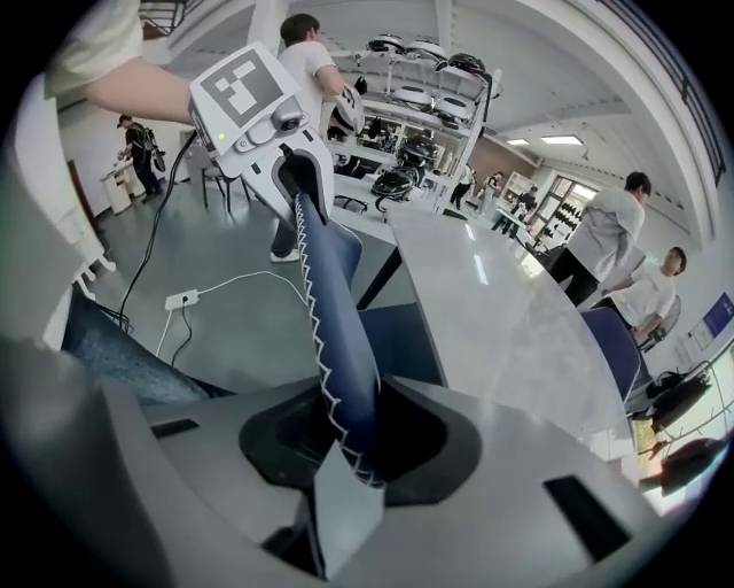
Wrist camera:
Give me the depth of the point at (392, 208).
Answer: 44.5cm from the camera.
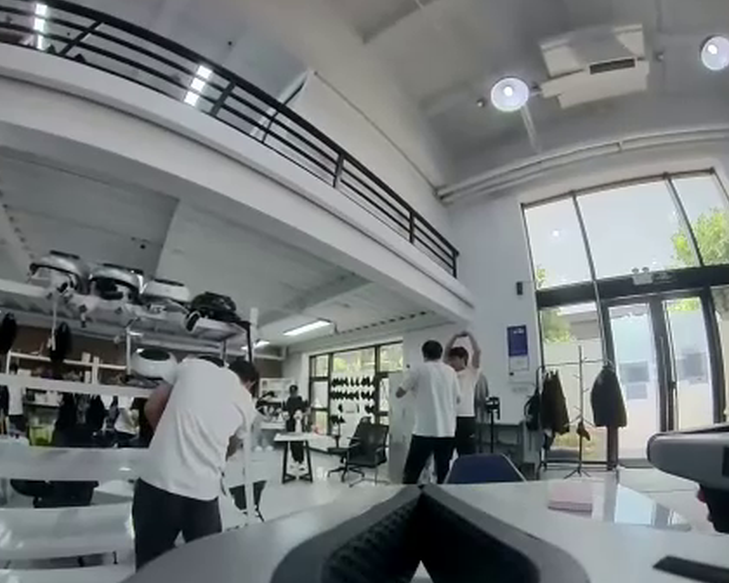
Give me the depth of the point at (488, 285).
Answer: 415.6cm from the camera.
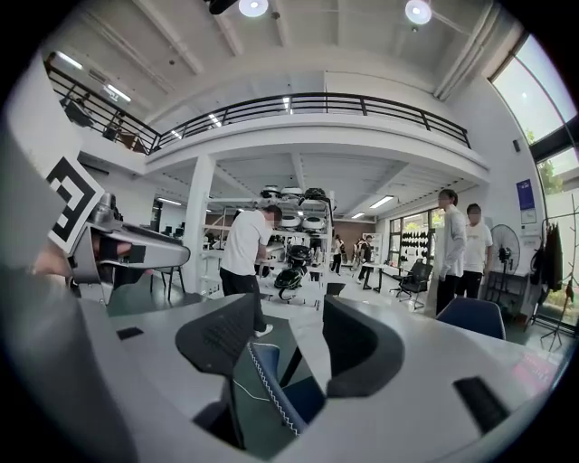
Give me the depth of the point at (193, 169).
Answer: 304.9cm from the camera.
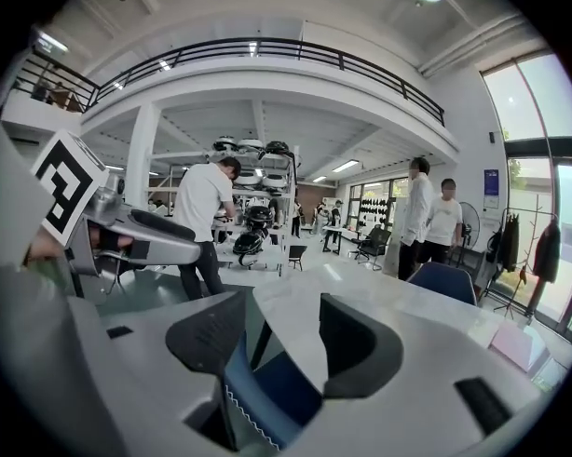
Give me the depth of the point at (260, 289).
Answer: 50.9cm from the camera.
